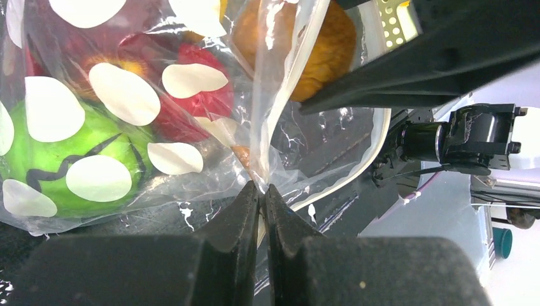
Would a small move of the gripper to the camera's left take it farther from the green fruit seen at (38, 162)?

No.

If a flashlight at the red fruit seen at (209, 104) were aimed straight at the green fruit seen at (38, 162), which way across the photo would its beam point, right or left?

Left.

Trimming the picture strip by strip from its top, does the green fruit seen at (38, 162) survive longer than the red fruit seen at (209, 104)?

Yes.

